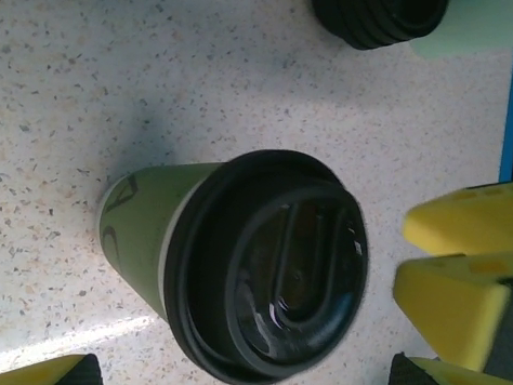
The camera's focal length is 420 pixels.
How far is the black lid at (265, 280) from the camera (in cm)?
15.7
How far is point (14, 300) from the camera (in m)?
0.21
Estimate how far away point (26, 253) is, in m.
0.21
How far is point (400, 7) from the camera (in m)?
0.29
